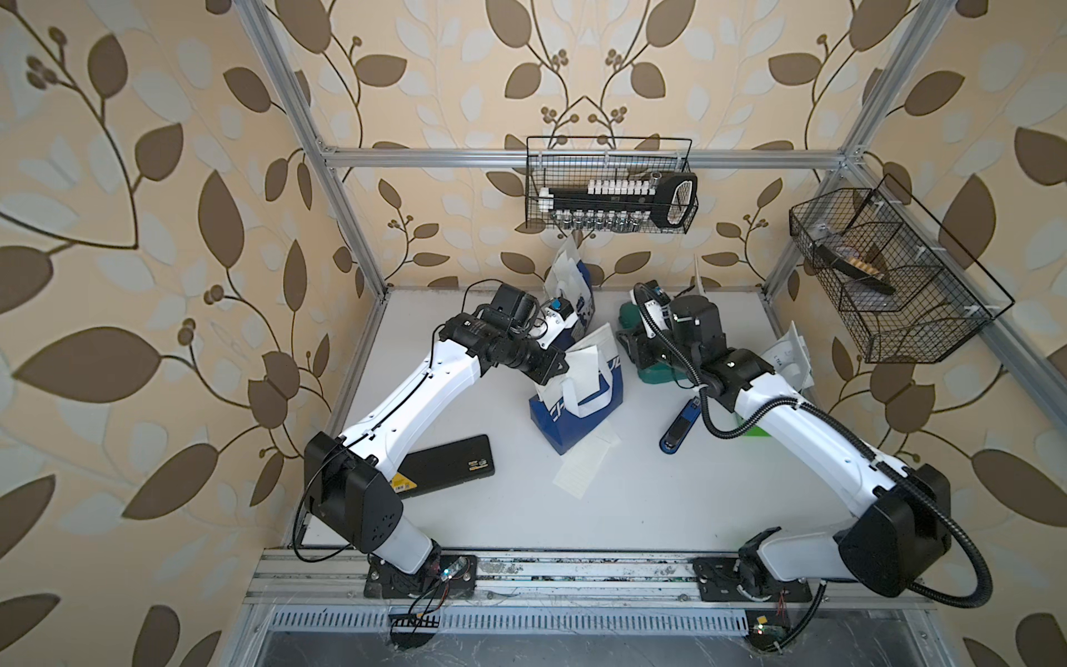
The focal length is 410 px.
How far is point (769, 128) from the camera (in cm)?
89.5
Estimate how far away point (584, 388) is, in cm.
78.7
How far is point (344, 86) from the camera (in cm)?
83.8
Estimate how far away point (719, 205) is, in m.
1.045
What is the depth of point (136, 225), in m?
0.544
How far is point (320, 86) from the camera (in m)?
0.839
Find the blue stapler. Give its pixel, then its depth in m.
(685, 419), 0.922 m
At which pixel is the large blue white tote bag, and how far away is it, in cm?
(568, 274), 100.8 cm
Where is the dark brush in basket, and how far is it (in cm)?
(856, 269), 75.9 cm
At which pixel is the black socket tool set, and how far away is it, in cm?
(664, 199), 85.3 cm
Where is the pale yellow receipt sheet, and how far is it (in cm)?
(577, 466), 89.6 cm
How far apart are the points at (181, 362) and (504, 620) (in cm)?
66.6
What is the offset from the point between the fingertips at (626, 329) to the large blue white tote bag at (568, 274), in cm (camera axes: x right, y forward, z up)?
-10.6, 20.3, 13.6
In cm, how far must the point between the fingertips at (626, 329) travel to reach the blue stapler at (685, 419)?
28.1
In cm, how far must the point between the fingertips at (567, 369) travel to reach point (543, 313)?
14.2
